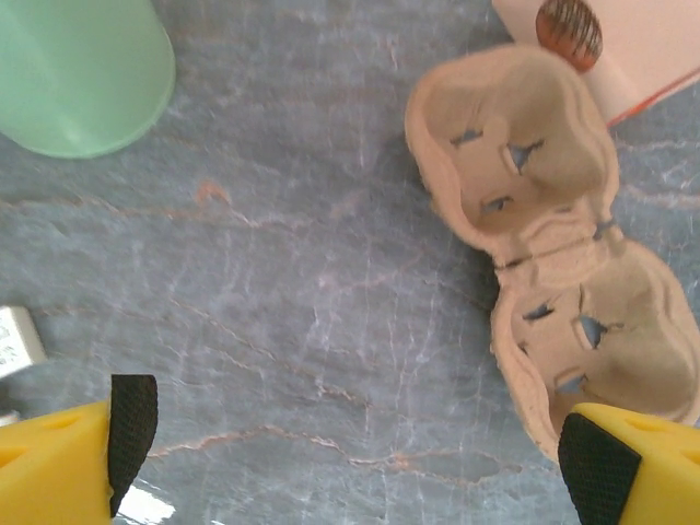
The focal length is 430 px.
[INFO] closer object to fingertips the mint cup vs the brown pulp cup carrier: the mint cup
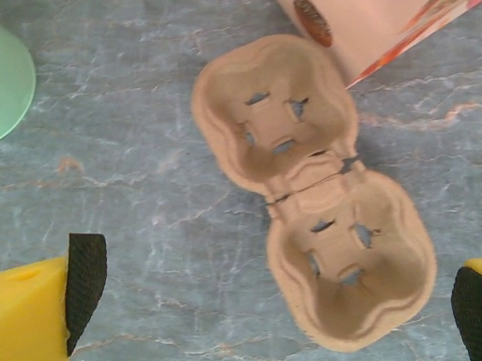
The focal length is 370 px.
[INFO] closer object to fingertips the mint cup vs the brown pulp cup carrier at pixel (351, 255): the brown pulp cup carrier
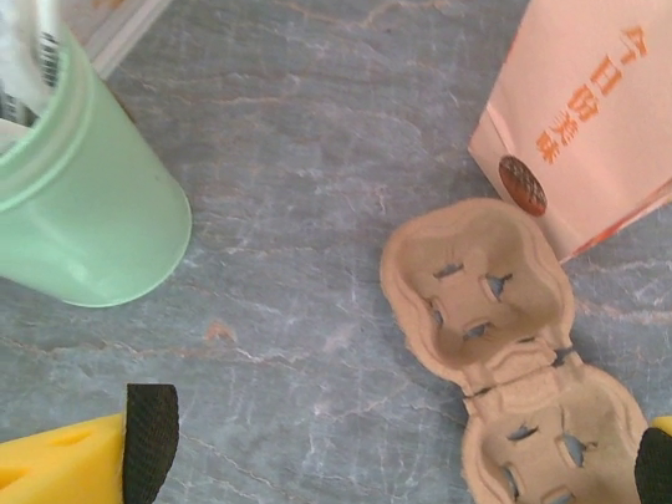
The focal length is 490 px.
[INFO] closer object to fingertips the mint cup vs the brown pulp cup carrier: the mint cup
